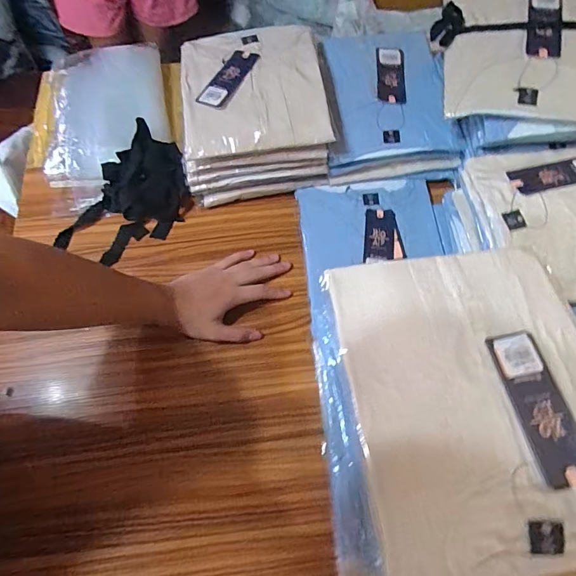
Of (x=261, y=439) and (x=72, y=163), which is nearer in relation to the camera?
(x=261, y=439)

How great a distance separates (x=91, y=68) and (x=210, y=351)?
1.810 ft

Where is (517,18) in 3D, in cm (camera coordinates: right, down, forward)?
(31.2, -36.6, 55.9)

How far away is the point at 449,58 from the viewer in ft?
1.912

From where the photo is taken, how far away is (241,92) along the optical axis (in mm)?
604

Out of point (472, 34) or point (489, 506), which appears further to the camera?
point (472, 34)

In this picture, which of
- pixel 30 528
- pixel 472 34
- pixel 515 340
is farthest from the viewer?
pixel 472 34

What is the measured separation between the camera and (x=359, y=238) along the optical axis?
60.4cm

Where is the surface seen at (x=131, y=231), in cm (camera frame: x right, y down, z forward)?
(-24.6, -8.8, 64.7)

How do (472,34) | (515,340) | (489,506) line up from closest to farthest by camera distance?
(489,506)
(515,340)
(472,34)

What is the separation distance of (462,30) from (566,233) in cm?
32.5

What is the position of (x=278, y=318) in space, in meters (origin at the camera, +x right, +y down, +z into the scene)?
(-0.014, 0.045, 0.594)

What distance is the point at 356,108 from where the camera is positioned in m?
0.648

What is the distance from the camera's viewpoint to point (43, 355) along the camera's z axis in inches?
22.37

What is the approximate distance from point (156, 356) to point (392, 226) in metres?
0.394

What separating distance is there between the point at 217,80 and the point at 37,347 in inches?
18.33

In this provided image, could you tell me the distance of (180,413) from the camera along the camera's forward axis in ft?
1.780

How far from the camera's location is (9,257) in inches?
14.71

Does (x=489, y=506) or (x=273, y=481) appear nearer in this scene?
(x=489, y=506)

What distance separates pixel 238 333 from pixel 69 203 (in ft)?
1.172

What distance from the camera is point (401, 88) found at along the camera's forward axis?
25.47 inches

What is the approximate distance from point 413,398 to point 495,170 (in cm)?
34.8

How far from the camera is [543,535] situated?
295mm
